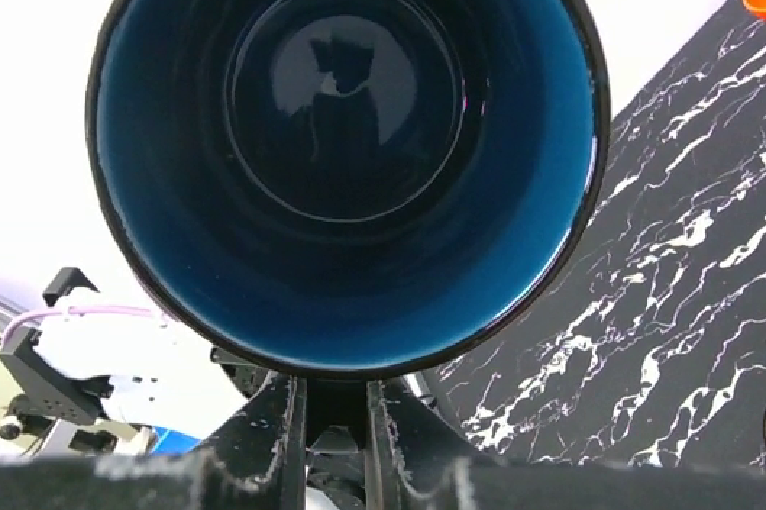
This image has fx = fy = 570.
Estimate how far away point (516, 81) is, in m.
0.122
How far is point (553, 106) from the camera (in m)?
0.111
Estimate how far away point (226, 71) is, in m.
0.141
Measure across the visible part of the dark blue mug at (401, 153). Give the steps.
True span ≈ 9.3 cm
Edges: (90, 153), (605, 153)
Span in the image = 605 - 90 = 515 px
